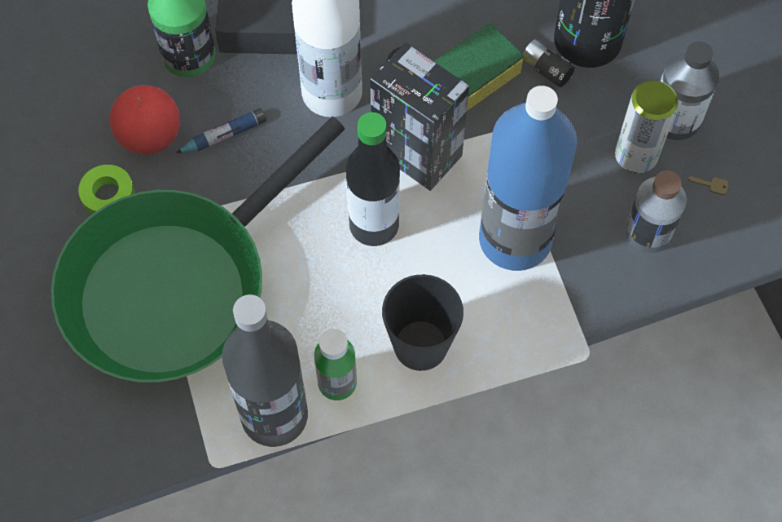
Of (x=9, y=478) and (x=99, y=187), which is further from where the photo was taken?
(x=99, y=187)

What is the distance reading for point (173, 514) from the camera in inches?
83.31

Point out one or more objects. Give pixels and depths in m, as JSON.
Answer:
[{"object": "sponge", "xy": [483, 62], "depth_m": 1.679}, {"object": "marker", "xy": [225, 131], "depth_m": 1.662}]

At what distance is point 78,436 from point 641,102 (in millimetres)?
737

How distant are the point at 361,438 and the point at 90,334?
0.704m

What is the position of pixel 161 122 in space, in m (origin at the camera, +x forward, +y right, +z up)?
(1.611, -0.272, 0.164)

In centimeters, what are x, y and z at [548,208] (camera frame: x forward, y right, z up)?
(146.8, 17.0, 5.7)

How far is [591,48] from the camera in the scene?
1.682m

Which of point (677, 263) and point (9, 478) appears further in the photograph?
point (677, 263)

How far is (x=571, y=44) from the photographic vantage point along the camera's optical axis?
5.551 feet

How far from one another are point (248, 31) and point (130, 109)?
0.186 m

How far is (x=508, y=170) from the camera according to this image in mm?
1401

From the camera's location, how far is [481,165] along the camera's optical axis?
1661mm

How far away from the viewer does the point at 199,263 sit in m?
1.600

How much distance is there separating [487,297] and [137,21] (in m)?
0.586

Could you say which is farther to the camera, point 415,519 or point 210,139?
point 415,519

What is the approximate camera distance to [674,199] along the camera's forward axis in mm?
1521

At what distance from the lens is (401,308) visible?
1.529 m
